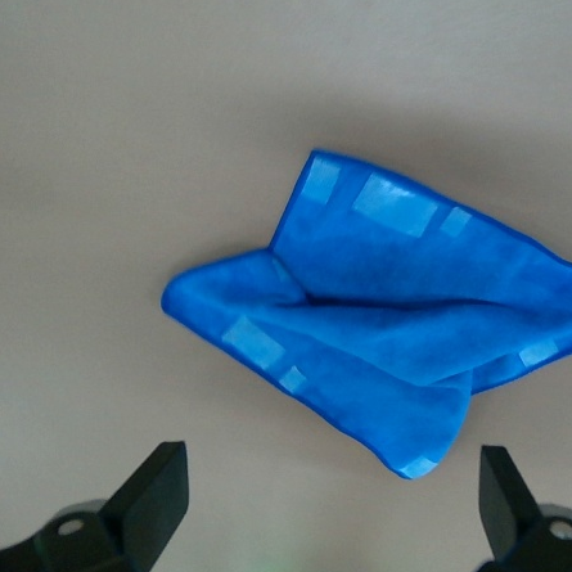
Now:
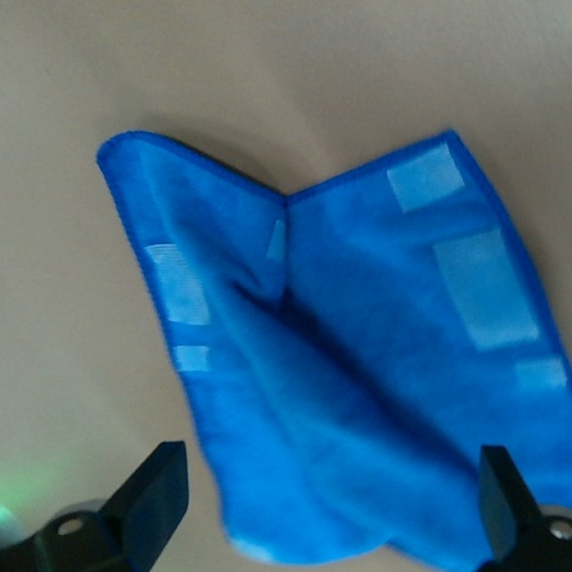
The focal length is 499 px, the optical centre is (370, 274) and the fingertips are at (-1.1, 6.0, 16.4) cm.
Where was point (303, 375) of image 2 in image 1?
[344, 321]
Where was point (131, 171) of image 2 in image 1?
[185, 302]
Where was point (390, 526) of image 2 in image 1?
[460, 369]
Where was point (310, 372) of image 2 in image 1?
[347, 316]
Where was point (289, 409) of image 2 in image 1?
[352, 344]
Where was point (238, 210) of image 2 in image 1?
[250, 271]
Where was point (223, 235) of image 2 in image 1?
[253, 289]
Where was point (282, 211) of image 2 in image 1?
[271, 255]
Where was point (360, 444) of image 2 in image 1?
[402, 332]
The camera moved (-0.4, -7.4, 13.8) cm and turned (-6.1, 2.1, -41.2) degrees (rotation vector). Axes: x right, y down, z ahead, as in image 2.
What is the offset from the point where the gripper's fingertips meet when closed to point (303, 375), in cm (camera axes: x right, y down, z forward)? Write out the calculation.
Same point in image 1: (344, 321)
Lens distortion: small
Corrected for the turn = (344, 321) rotated by (6.1, -2.1, 41.2) degrees = (321, 237)
Disparity in y = 237 - 375 = -138 px
Pixels from centre = 237 - 274 = -37 px
Depth = (focal length × move down - pixels from centre × move ahead) / disparity = (499 × (-7.4) - (-37) × 13.8) / (-138) = (-3692.6 - (-510.6)) / (-138) = -3182 / (-138) = 23.1 cm
Right of the camera = (x - centre x) × depth / focal length = (303 - 370) × 23.1 / 499 = -3.1 cm
Down from the camera = (y - centre y) × depth / focal length = (375 - 274) × 23.1 / 499 = 4.7 cm
From the fingertips = (right, down, depth) - fingertips = (-3.1, 4.7, 23.1) - (-1.1, 6.0, 16.4) = (-2.0, -1.3, 6.7) cm
Is that point where the fingertips would close? no
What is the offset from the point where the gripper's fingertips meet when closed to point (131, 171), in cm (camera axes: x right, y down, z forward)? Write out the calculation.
Same point in image 1: (185, 302)
Lens distortion: small
Corrected for the turn = (185, 302) rotated by (6.1, -2.1, 41.2) degrees = (210, 114)
Disparity in x = 210 - 131 = 79 px
Pixels from centre = 210 - 370 = -160 px
Depth = (focal length × move right - pixels from centre × move ahead) / disparity = (499 × (-0.4) - (-160) × 13.8) / 79 = (-199.6 - (-2208)) / 79 = 2008.4 / 79 = 25.4 cm
Right of the camera = (x - centre x) × depth / focal length = (131 - 370) × 25.4 / 499 = -12.2 cm
Down from the camera = (y - centre y) × depth / focal length = (171 - 274) × 25.4 / 499 = -5.2 cm
From the fingertips = (right, down, depth) - fingertips = (-12.2, -5.2, 25.4) - (-1.1, 6.0, 16.4) = (-11.1, -11.2, 9.0) cm
Is that point where the fingertips would close? no
